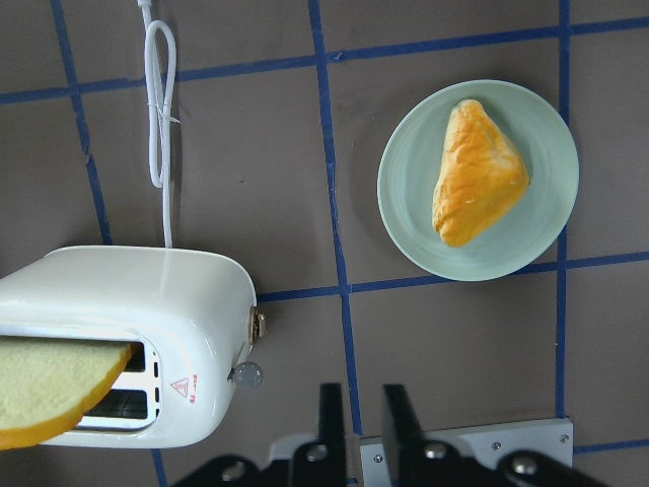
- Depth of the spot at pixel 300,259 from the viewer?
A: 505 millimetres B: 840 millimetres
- A
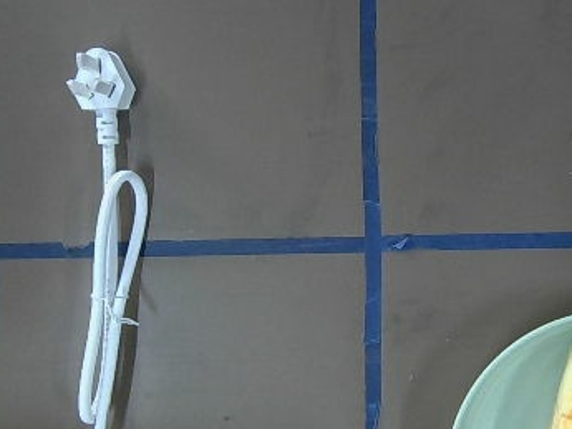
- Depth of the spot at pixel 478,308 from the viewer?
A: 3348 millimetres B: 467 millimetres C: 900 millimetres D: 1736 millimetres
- B
